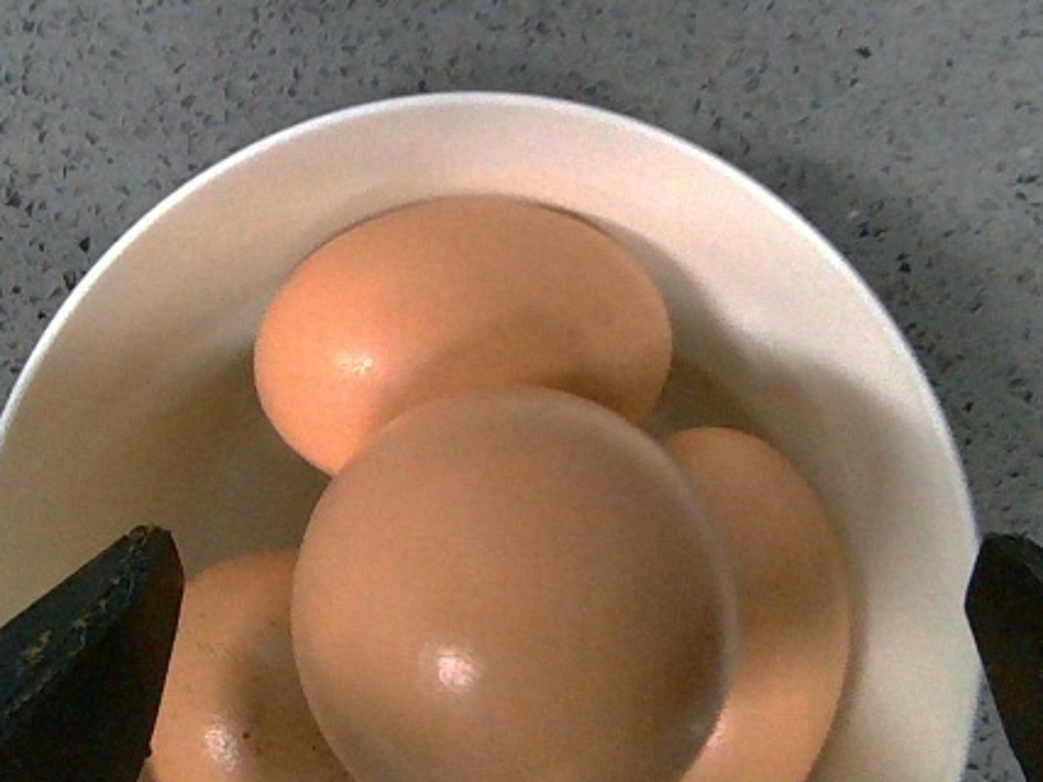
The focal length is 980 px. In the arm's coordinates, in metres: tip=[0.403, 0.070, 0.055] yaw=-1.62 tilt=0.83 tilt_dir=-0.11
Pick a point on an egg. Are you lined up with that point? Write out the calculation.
Egg: pixel (519, 609)
Spot straight below the gripper: (556, 560)
Error right in the image ≈ -0.006 m
Error up in the image ≈ -0.006 m
Image right, in the arm's axes = (cos(yaw), sin(yaw)) = (cos(-1.62), sin(-1.62)) = (-0.049, -0.999)
Image up, in the arm's axes = (-sin(yaw), cos(yaw)) = (0.999, -0.049)
Move = error right × image right + error up × image up = -0.006 × (-0.049, -0.999) + (-0.006) × (0.999, -0.049) = (-0.006, 0.006) m
New position = tip + move = (0.403, 0.070) + (-0.006, 0.006) = (0.397, 0.076) m
Distance to move = √((-0.006)² + 0.006²) = 0.008 m
Lined up (within 0.02 m)? 0.008 < 0.02, so yes
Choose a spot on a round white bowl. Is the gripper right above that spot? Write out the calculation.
Round white bowl: pixel (428, 147)
Spot straight below the gripper: (556, 560)
Error right in the image ≈ -0.014 m
Error up in the image ≈ 0.052 m
Image right, in the arm's axes = (cos(yaw), sin(yaw)) = (cos(-1.62), sin(-1.62)) = (-0.049, -0.999)
Image up, in the arm's axes = (-sin(yaw), cos(yaw)) = (0.999, -0.049)
Move = error right × image right + error up × image up = -0.014 × (-0.049, -0.999) + 0.052 × (0.999, -0.049) = (0.053, 0.011) m
New position = tip + move = (0.403, 0.070) + (0.053, 0.011) = (0.456, 0.081) m
Distance to move = √(0.053² + 0.011²) = 0.054 m
Lined up (within 0.02 m)? 0.054 ≥ 0.02, so no
